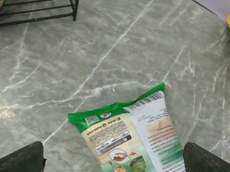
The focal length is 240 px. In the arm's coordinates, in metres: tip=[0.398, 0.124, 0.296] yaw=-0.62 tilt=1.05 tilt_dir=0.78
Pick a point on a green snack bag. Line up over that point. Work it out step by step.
Green snack bag: pixel (136, 169)
Spot straight below the gripper: (75, 152)
Offset right in the image ≈ 0.083 m
Offset up in the image ≈ -0.024 m
Image right, in the arm's axes = (cos(yaw), sin(yaw)) = (cos(-0.62), sin(-0.62)) = (0.814, -0.581)
Image up, in the arm's axes = (-sin(yaw), cos(yaw)) = (0.581, 0.814)
Move = offset right · image right + offset up · image up = 0.083 · (0.814, -0.581) + (-0.024) · (0.581, 0.814) = (0.054, -0.068) m
Target = tip + move = (0.398, 0.124) + (0.054, -0.068) = (0.452, 0.056) m
Length of the move = √(0.054² + (-0.068)²) = 0.087 m
Already lined up (within 0.02 m)? 0.087 ≥ 0.02, so no
